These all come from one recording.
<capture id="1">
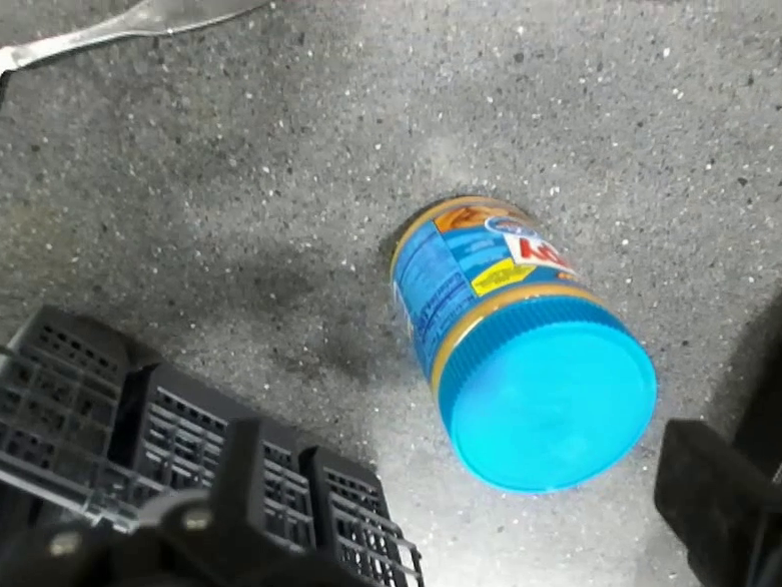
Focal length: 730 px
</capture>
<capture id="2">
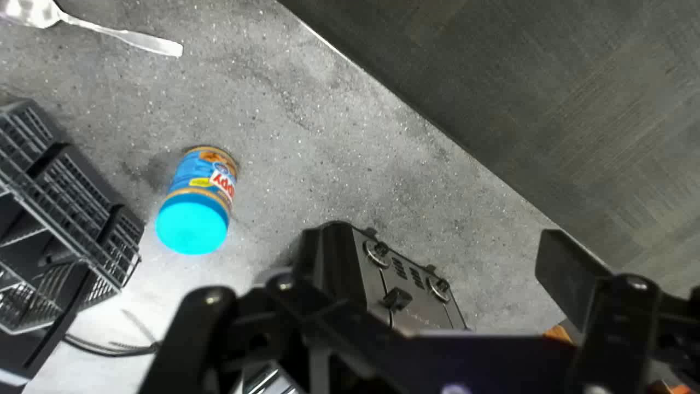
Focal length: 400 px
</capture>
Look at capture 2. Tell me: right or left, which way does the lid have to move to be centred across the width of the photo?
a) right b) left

a

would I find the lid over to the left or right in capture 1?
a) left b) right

b

